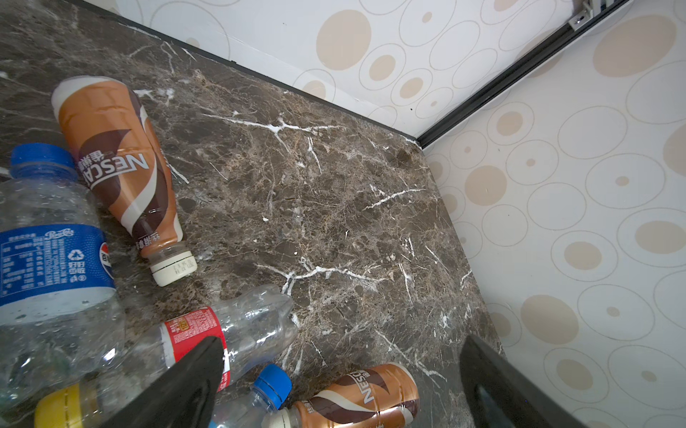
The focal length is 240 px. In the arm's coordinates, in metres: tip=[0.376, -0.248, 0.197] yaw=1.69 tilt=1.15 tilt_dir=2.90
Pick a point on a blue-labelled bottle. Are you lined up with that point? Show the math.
Blue-labelled bottle: pixel (60, 309)
Spot straight below the gripper: (209, 366)
Error right in the picture ≈ -0.101 m
Error up in the picture ≈ 0.024 m
Picture right, in the arm's axes = (cos(yaw), sin(yaw)) = (cos(1.69), sin(1.69)) = (-0.119, 0.993)
Picture up, in the arm's axes = (-sin(yaw), cos(yaw)) = (-0.993, -0.119)
Move = error right * picture right + error up * picture up = -0.101 * (-0.119, 0.993) + 0.024 * (-0.993, -0.119) = (-0.012, -0.103) m
Target = tip + move = (0.376, -0.248) + (-0.012, -0.103) = (0.364, -0.351) m
Distance to move = sqrt((-0.012)^2 + (-0.103)^2) = 0.104 m
Lined up (within 0.02 m)? 0.104 >= 0.02, so no
